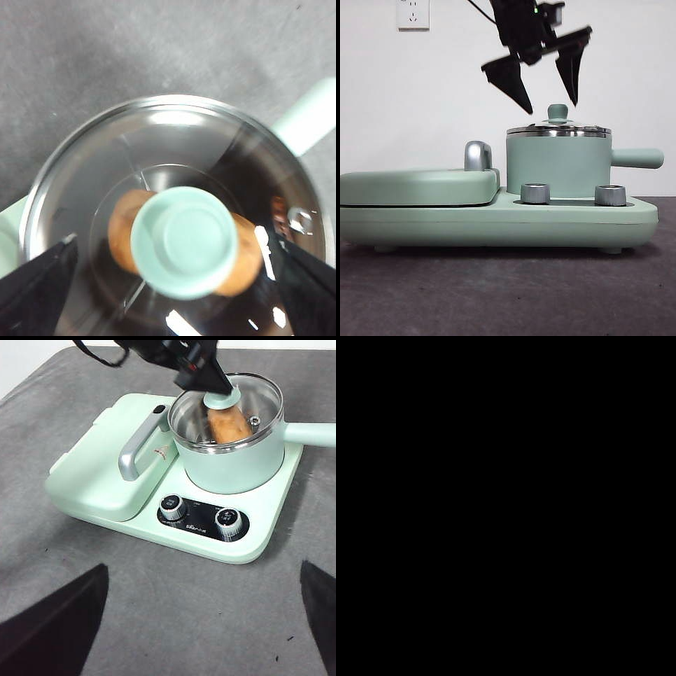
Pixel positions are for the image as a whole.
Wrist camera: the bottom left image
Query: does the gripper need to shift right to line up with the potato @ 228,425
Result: Yes.
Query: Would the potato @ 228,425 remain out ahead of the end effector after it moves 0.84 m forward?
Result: No.
